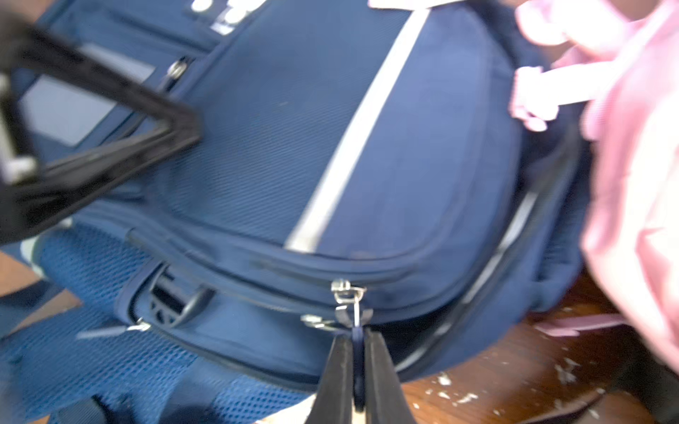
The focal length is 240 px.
> What's the camera depth reading for pixel (299,166)?
0.111 m
> what is distance between pixel (442,392) and pixel (550,376)
0.086 m
> For my depth test, please say which of pixel (374,349) and pixel (442,392) is the farther object.
pixel (442,392)
> What's the range from the camera to pixel (550,376)?
0.187 m
> If you stretched a string from pixel (289,50) straight to pixel (263,96), how long would it be?
0.036 m
